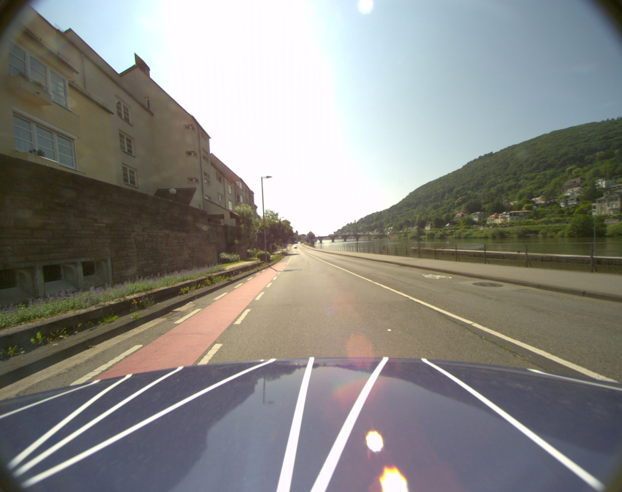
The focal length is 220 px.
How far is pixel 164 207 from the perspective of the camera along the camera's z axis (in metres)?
11.5

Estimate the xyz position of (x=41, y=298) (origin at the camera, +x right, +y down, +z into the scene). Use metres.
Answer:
(-7.60, 1.40, 6.14)

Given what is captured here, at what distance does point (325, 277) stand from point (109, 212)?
30.7ft

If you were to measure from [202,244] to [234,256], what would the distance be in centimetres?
602

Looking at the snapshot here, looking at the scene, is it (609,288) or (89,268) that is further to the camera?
(89,268)

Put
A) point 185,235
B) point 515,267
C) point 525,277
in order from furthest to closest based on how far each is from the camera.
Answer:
1. point 185,235
2. point 515,267
3. point 525,277

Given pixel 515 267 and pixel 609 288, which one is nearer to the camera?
pixel 609 288

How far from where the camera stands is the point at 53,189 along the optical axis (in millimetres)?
6550

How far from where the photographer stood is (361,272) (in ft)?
42.1

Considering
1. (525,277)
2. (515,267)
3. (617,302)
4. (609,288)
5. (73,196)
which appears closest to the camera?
(617,302)

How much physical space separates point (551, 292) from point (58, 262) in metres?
14.8

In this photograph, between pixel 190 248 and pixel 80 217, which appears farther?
pixel 190 248

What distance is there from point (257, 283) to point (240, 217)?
20.3 meters

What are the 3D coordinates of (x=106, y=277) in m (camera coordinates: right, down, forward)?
(-7.64, 1.09, 8.11)

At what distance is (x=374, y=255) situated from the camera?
24.3 metres

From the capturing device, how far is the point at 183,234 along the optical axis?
13106mm

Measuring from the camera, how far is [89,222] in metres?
7.56

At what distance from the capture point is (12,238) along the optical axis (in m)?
5.58

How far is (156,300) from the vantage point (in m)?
5.61

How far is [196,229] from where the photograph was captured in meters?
14.7

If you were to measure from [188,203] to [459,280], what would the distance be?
2213 cm

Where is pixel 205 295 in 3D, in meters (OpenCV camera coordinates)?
(-3.51, 1.56, 7.19)

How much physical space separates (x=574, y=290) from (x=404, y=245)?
44.4 feet
